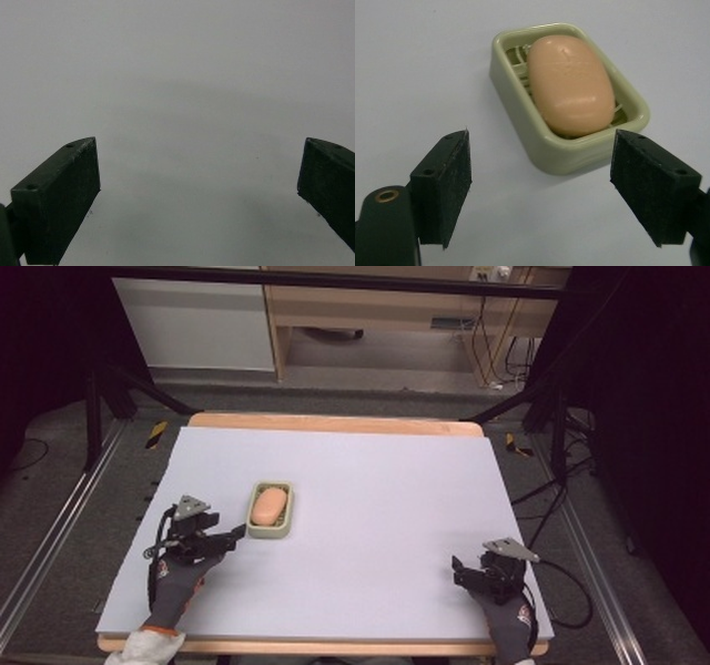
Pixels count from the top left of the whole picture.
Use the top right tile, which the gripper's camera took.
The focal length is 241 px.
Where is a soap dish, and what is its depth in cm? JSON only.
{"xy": [565, 152], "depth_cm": 14.5}
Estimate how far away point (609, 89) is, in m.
0.162
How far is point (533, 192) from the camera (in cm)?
15.6
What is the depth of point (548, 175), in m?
0.164
